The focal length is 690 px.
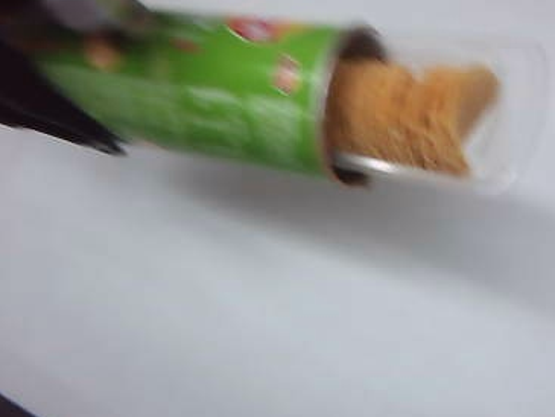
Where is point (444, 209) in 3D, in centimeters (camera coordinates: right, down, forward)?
(10.0, 0.0, 40.7)

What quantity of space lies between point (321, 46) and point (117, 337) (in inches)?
10.08

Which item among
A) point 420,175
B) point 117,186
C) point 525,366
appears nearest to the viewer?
point 420,175

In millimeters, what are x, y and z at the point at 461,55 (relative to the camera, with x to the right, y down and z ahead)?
(119, -99, 439)

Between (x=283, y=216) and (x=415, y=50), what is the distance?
140mm

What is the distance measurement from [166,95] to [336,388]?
192mm

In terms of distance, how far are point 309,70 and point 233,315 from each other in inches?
7.95

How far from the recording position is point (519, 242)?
386 mm

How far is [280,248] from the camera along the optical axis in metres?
0.432

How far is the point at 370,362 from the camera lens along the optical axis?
389 mm

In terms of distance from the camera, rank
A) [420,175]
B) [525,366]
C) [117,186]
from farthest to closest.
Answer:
1. [117,186]
2. [525,366]
3. [420,175]

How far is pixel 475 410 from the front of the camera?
362mm

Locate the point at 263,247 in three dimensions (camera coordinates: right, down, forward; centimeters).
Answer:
(-0.8, 2.4, 43.6)

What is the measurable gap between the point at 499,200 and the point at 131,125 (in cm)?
21.2

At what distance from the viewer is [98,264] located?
47.0cm

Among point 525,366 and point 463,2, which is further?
point 463,2

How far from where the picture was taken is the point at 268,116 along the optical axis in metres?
0.278

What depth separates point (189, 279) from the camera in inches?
17.50

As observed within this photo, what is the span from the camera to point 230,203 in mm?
454

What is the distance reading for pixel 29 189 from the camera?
0.509 m

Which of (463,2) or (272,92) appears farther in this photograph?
(463,2)

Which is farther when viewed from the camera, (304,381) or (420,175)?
(304,381)

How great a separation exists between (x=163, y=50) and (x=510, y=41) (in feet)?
0.784
